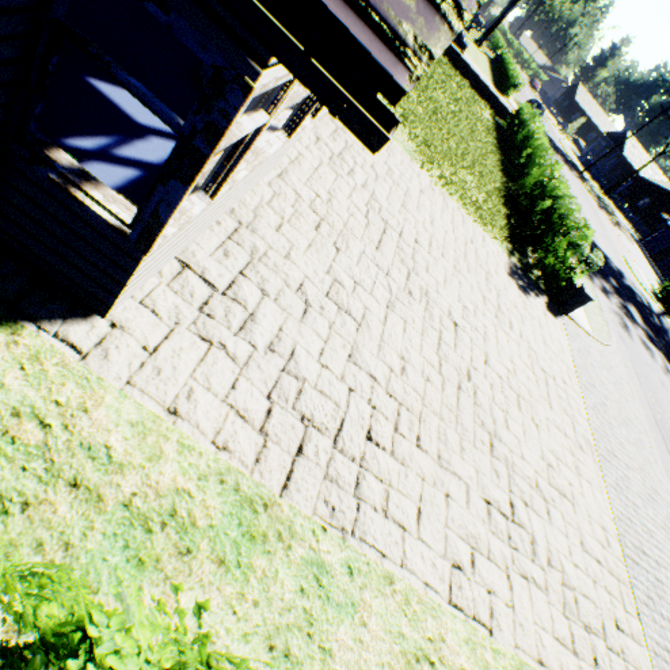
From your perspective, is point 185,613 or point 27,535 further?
point 27,535

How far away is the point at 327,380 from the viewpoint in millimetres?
5287

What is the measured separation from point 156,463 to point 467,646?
12.1 ft

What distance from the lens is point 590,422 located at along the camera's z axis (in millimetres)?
10003

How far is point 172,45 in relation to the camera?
6754 millimetres

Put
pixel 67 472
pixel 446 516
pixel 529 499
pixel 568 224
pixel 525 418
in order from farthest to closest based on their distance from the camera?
pixel 568 224 → pixel 525 418 → pixel 529 499 → pixel 446 516 → pixel 67 472

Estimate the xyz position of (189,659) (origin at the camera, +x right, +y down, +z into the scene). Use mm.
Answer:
(-514, 1149, 1689)

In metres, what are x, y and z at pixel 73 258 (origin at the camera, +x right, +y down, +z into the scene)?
(-2.07, -0.62, 3.53)

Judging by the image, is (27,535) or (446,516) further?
(446,516)

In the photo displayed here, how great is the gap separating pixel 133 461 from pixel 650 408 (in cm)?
1578

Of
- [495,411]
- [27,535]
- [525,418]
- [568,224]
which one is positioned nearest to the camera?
[27,535]

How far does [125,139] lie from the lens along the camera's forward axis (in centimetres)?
511

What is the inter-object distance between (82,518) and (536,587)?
550 cm

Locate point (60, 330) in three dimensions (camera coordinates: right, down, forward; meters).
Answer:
(-2.22, -0.05, 3.65)

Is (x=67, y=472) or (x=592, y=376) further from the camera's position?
(x=592, y=376)

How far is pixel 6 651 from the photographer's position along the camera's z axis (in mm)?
2054

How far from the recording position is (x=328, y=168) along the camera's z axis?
806cm

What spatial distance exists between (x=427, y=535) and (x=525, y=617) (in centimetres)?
172

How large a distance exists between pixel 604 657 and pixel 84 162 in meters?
8.87

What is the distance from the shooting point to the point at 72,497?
3198mm

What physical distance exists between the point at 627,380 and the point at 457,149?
9.76m

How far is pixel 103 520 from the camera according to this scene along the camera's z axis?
325 centimetres

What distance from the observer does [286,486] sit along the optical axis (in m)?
4.27
